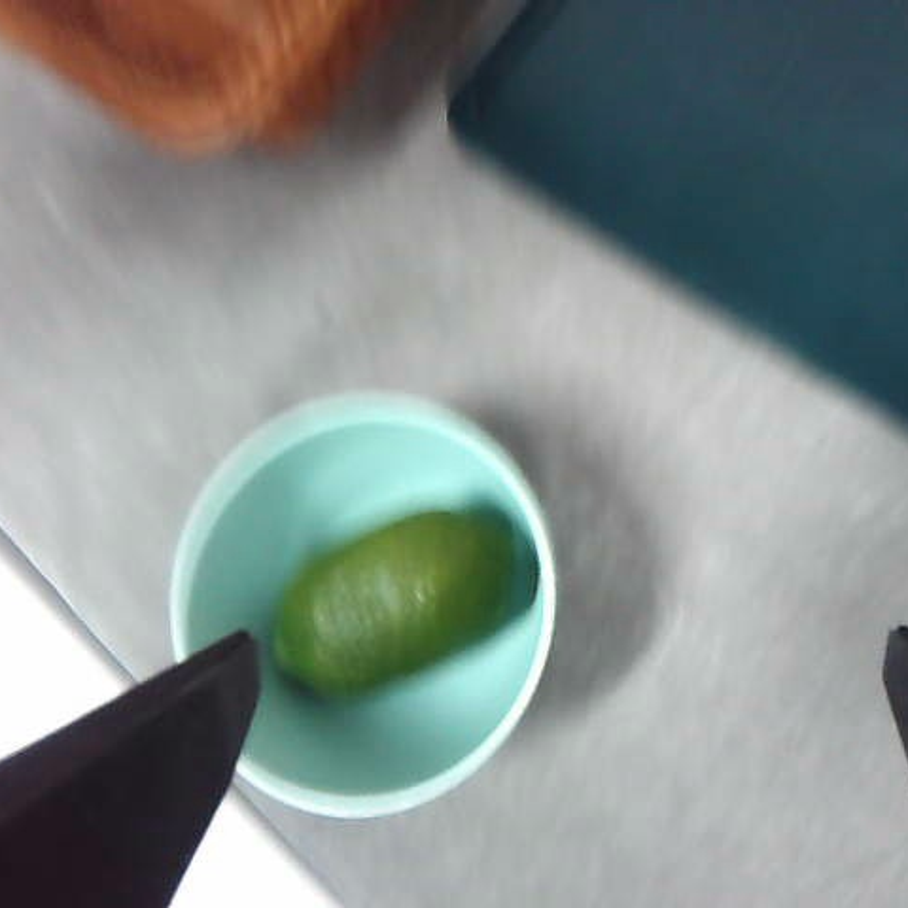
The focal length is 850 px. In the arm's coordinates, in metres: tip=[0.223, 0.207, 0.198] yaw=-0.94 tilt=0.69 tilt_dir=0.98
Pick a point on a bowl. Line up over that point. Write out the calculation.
Bowl: pixel (335, 468)
Where the gripper would land: (705, 675)
Gap right in the picture ≈ -0.118 m
Gap up in the picture ≈ 0.065 m
Picture right, in the arm's axes = (cos(yaw), sin(yaw)) = (cos(-0.94), sin(-0.94)) = (0.590, -0.808)
Picture up, in the arm's axes = (-sin(yaw), cos(yaw)) = (0.808, 0.590)
Move = gap right × picture right + gap up × picture up = -0.118 × (0.590, -0.808) + 0.065 × (0.808, 0.590) = (-0.017, 0.134) m
New position = tip + move = (0.223, 0.207) + (-0.017, 0.134) = (0.206, 0.341) m
Length of the move = √((-0.017)² + 0.134²) = 0.135 m
Lined up before the move (within 0.02 m)? 0.135 ≥ 0.02, so no
